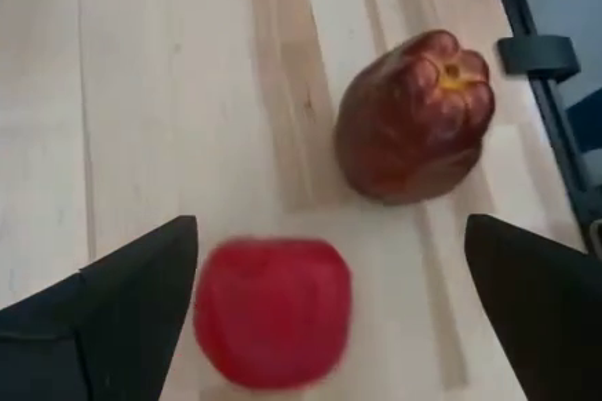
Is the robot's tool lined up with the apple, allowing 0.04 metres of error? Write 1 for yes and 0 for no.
0

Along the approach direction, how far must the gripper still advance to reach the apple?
0.042 metres

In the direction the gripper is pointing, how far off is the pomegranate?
0.086 metres

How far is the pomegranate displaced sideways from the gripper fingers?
right by 0.038 metres

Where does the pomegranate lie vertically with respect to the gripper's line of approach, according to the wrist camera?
up by 0.007 metres

